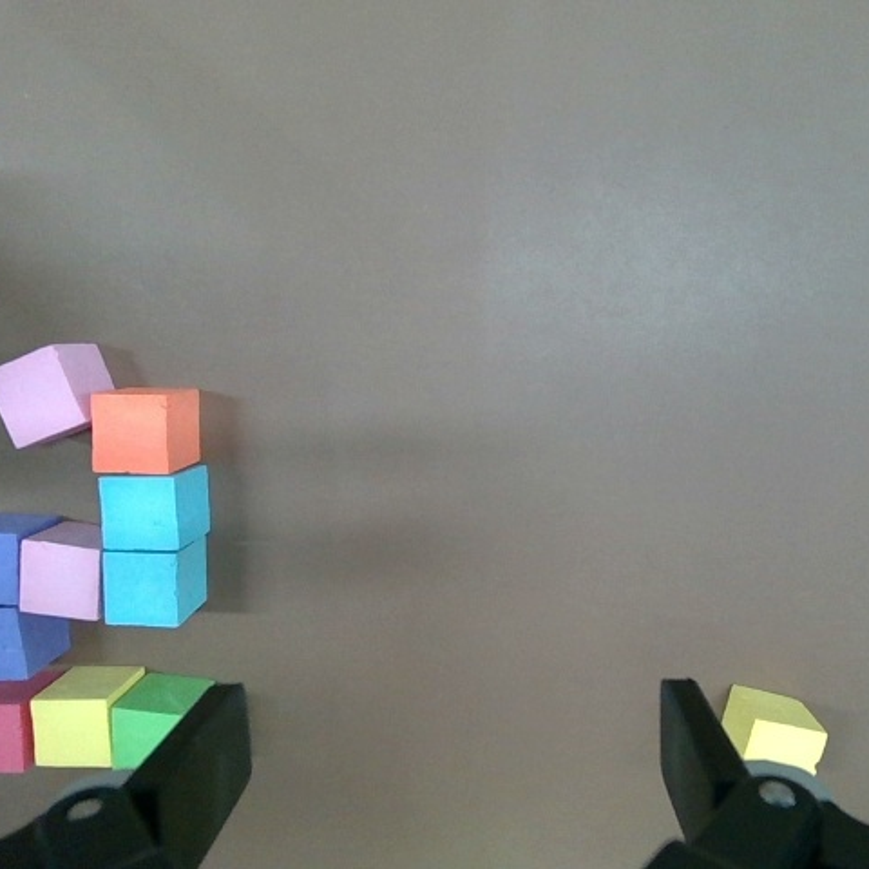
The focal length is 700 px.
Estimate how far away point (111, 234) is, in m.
0.57
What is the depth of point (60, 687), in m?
0.59
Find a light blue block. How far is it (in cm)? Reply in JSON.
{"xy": [154, 515], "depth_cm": 54.7}
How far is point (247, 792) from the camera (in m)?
0.64
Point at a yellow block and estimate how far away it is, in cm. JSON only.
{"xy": [73, 706], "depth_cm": 56.7}
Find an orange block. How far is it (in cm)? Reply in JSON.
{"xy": [145, 429], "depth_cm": 53.5}
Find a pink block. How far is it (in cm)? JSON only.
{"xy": [40, 390], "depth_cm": 52.5}
